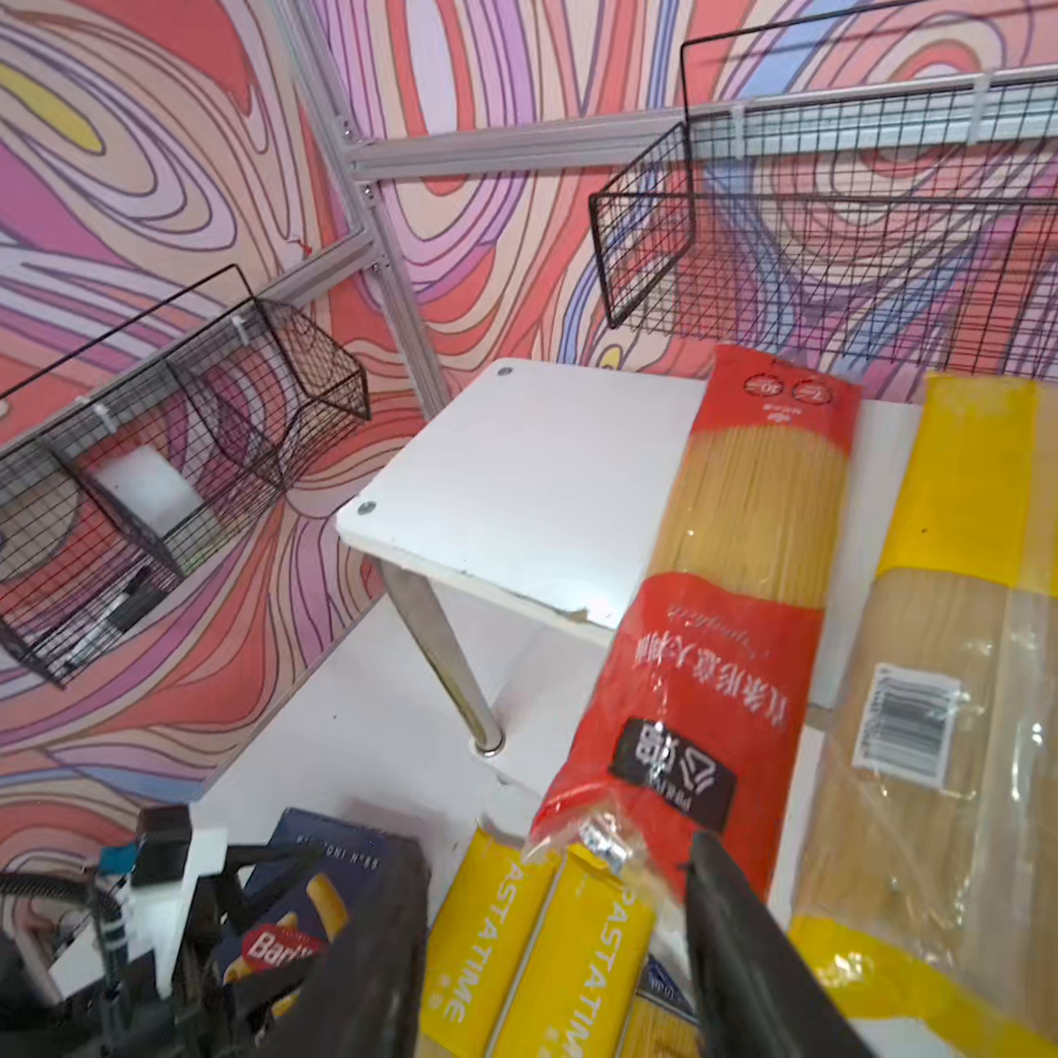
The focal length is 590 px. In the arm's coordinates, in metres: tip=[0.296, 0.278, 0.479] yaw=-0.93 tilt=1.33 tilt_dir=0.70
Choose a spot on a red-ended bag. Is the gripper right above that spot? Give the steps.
Red-ended bag: pixel (741, 587)
Going straight down, the gripper lands at: (616, 1010)
Gap right in the image ≈ 0.062 m
Gap up in the image ≈ 0.127 m
Image right, in the arm's axes = (cos(yaw), sin(yaw)) = (cos(-0.93), sin(-0.93)) = (0.598, -0.802)
Image up, in the arm's axes = (-sin(yaw), cos(yaw)) = (0.802, 0.598)
Move = gap right × image right + gap up × image up = 0.062 × (0.598, -0.802) + 0.127 × (0.802, 0.598) = (0.139, 0.026) m
New position = tip + move = (0.296, 0.278) + (0.139, 0.026) = (0.435, 0.304) m
Length of the move = √(0.139² + 0.026²) = 0.141 m
Lined up (within 0.02 m)? 0.141 ≥ 0.02, so no
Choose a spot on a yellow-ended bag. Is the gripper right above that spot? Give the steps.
Yellow-ended bag: pixel (1006, 596)
Going straight down, the gripper lands at: (616, 1010)
Gap right in the image ≈ 0.149 m
Gap up in the image ≈ 0.104 m
Image right, in the arm's axes = (cos(yaw), sin(yaw)) = (cos(-0.93), sin(-0.93)) = (0.598, -0.802)
Image up, in the arm's axes = (-sin(yaw), cos(yaw)) = (0.802, 0.598)
Move = gap right × image right + gap up × image up = 0.149 × (0.598, -0.802) + 0.104 × (0.802, 0.598) = (0.173, -0.057) m
New position = tip + move = (0.296, 0.278) + (0.173, -0.057) = (0.469, 0.221) m
Length of the move = √(0.173² + (-0.057)²) = 0.182 m
Lined up (within 0.02 m)? 0.182 ≥ 0.02, so no
